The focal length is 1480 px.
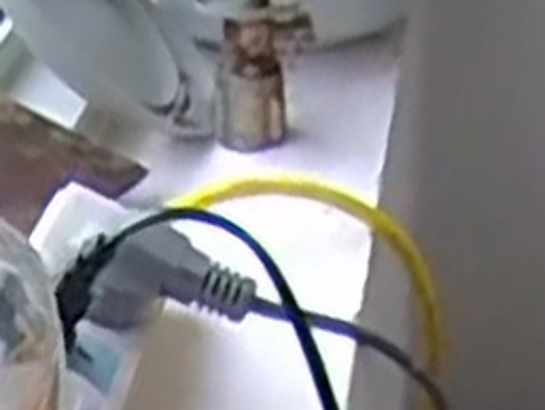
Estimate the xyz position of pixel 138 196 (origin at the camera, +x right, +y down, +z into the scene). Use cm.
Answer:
(-5.6, -0.4, 62.2)

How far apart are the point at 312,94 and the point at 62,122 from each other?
124 millimetres

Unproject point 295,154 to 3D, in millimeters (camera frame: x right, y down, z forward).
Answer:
(10, -23, 657)

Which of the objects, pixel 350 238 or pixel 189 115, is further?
pixel 189 115

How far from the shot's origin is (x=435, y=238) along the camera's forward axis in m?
1.022

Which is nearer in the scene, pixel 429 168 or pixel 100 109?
pixel 100 109

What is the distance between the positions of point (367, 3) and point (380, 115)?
6.8 cm

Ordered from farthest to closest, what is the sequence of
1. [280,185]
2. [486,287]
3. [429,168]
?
[486,287] → [429,168] → [280,185]

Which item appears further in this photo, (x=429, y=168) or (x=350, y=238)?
(x=429, y=168)

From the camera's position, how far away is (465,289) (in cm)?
107.0

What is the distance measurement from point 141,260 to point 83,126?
0.632 ft

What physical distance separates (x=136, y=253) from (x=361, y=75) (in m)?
0.234

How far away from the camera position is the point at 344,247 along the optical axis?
23.14 inches

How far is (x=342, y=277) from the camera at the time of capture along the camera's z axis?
1.936ft

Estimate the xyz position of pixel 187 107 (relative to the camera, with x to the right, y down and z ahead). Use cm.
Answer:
(-3.9, -4.5, 68.4)

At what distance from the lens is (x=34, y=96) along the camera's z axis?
24.55 inches

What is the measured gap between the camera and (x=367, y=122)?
0.684 meters

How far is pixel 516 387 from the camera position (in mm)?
1009

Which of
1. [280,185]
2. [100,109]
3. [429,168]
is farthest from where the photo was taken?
[429,168]

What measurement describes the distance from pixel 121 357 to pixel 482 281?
0.630 m

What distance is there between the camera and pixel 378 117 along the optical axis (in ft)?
2.246

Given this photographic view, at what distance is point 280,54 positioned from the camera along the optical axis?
2.157 feet

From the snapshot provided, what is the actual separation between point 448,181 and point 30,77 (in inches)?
16.91
